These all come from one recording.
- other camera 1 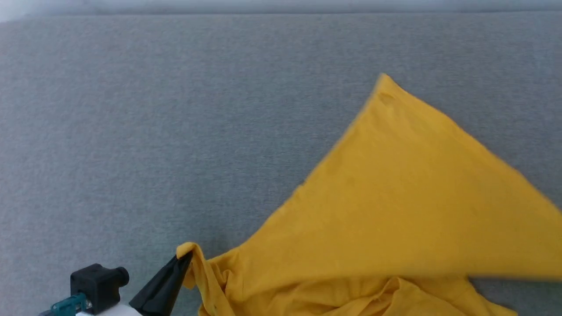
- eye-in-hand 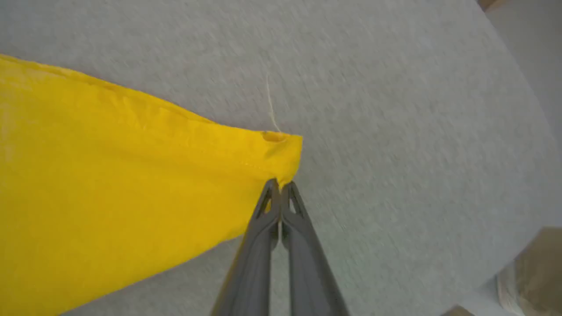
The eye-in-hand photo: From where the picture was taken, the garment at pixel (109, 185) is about 4.9 inches away.
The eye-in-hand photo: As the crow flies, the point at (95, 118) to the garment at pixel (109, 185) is 1.6 inches.
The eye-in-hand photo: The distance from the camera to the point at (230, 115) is 5.2 inches.
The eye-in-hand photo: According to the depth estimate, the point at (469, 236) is 5.6 inches from the camera.
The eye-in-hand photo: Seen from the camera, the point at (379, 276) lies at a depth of 5.4 inches.
